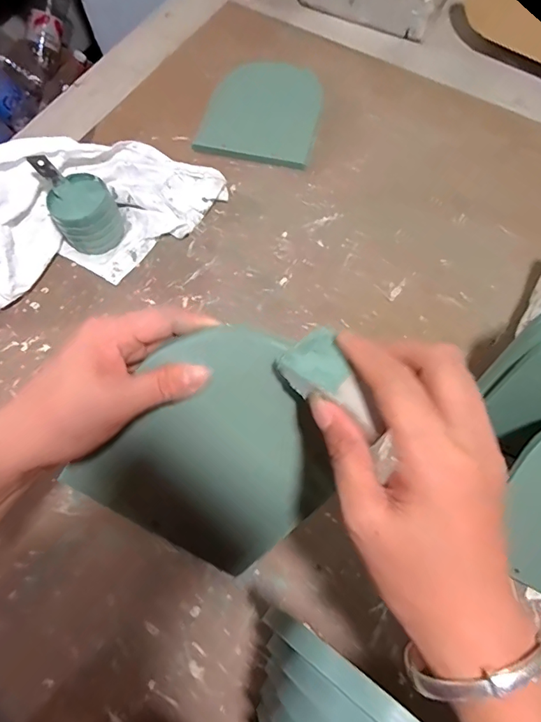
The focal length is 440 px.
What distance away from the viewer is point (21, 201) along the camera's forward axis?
0.486m

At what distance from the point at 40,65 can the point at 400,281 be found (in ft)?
4.530

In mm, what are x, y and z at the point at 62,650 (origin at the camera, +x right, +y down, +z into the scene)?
(-171, 237, 374)

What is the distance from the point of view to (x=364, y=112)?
1.934 ft

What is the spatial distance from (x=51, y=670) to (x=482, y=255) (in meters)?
0.576

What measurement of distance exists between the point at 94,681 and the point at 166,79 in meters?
0.711

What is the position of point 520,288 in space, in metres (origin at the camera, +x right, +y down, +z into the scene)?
(0.275, -0.080, 0.487)

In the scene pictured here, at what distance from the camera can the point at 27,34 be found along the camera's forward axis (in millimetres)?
1257

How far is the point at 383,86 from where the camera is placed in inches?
24.30

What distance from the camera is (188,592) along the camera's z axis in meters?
0.389

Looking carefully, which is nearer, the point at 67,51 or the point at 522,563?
the point at 522,563

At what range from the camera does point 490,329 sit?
0.473 m

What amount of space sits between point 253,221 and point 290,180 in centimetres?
7.6

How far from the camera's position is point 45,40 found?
124.5 centimetres

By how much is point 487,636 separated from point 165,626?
283 mm

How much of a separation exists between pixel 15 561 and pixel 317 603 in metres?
0.267

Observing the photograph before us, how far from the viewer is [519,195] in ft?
1.757

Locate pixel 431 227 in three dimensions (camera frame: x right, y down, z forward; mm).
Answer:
(191, -159, 523)

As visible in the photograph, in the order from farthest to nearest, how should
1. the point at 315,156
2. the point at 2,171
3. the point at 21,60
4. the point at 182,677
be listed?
1. the point at 21,60
2. the point at 315,156
3. the point at 2,171
4. the point at 182,677

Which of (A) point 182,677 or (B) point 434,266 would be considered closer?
(A) point 182,677

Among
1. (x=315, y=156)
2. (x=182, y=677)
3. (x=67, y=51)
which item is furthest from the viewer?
(x=67, y=51)

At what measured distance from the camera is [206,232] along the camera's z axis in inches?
20.59

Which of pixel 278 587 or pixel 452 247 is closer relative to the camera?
pixel 278 587
